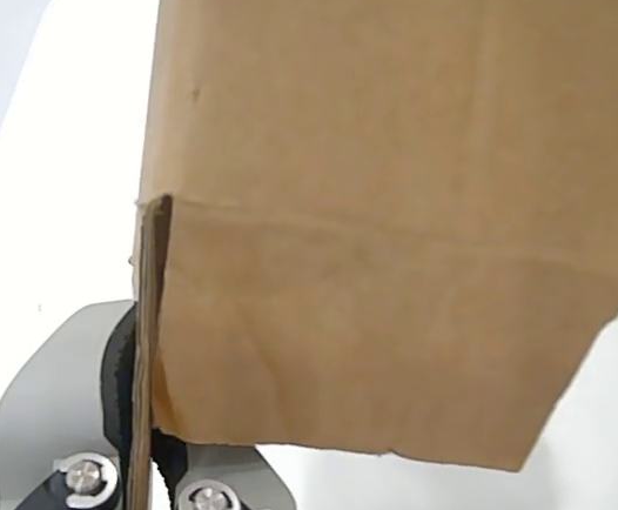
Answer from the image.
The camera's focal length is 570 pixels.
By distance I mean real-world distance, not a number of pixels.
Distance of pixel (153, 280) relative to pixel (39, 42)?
~65.4 cm

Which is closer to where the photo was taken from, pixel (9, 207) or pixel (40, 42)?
pixel (9, 207)

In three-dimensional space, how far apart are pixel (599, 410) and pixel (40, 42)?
~63.4 cm

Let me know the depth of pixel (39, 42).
~62.7 cm

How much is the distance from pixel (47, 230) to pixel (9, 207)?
~7.2 cm

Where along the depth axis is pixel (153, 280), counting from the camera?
~9.0 cm

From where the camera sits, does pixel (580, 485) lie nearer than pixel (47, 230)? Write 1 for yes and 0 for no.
1

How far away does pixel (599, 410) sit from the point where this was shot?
~28.1 cm

